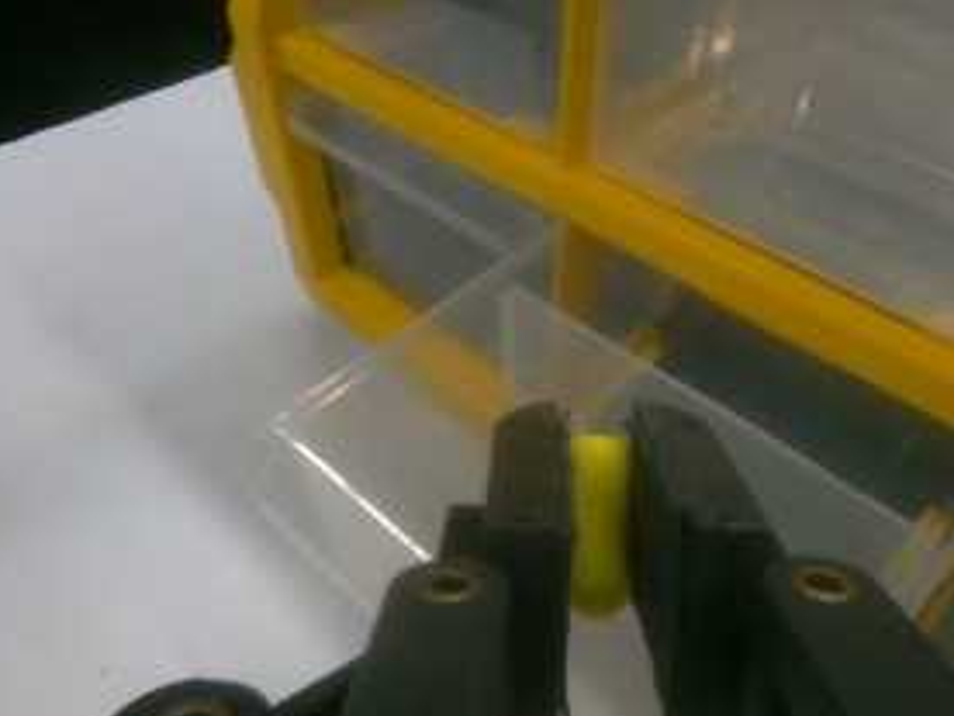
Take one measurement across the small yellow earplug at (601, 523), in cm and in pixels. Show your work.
Real size: about 2.6 cm
Edge pixels: (601, 434), (601, 617)
Apparent size = 617 - 434 = 183 px
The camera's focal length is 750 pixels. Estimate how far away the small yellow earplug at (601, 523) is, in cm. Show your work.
Distance from the camera = focal length * real size / apparent size = 750 * 2.6 / 183 = 10.7 cm
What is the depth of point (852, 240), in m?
0.153
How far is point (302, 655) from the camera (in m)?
0.229
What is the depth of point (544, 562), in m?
0.076
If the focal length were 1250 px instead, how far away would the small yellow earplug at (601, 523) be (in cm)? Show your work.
Distance from the camera = focal length * real size / apparent size = 1250 * 2.6 / 183 = 17.8 cm
